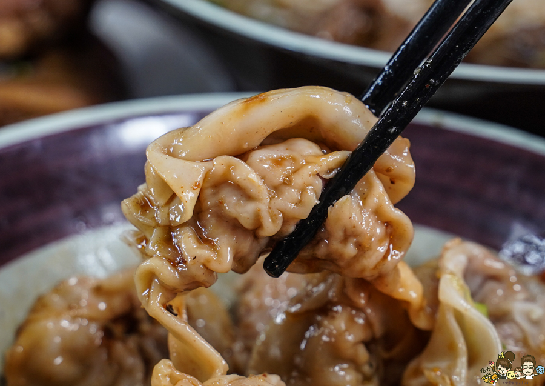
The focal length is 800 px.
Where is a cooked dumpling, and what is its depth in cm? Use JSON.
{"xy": [263, 203], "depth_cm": 16.6}
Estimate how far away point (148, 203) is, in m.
0.173
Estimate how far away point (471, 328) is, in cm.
19.8
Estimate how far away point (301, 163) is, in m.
0.170
